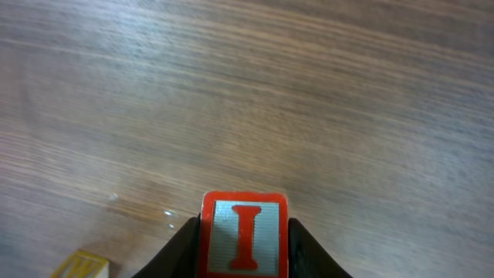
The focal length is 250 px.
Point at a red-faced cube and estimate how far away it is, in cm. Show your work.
Position in the image: (244, 217)
Opposite edges: (201, 234), (286, 234)
Size in pixels = 286 - 201 = 85 px
Physical size ≈ 2.9 cm
Distance from the camera = focal length * physical size / size in pixels = 250 * 2.9 / 85 = 8.5 cm
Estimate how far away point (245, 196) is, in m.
0.087
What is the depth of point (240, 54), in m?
0.141
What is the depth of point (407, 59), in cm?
13.1
